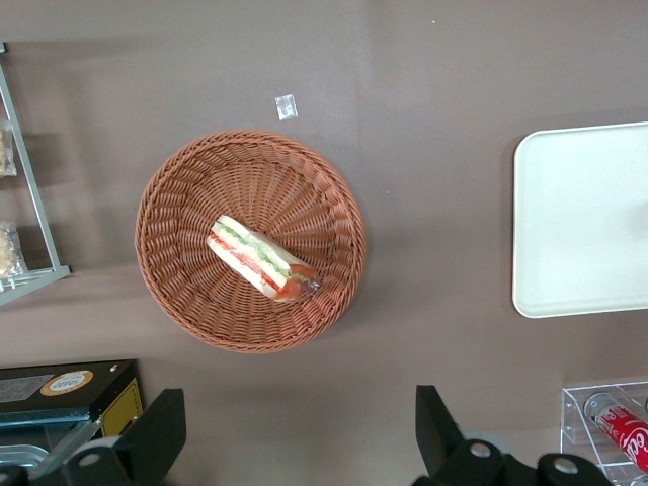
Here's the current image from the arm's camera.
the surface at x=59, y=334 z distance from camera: 59.0 cm.
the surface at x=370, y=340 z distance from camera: 58.9 cm.
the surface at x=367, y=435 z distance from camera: 62.3 cm.
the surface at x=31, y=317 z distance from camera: 58.4 cm.
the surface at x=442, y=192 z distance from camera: 54.3 cm.
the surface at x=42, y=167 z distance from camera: 53.7 cm.
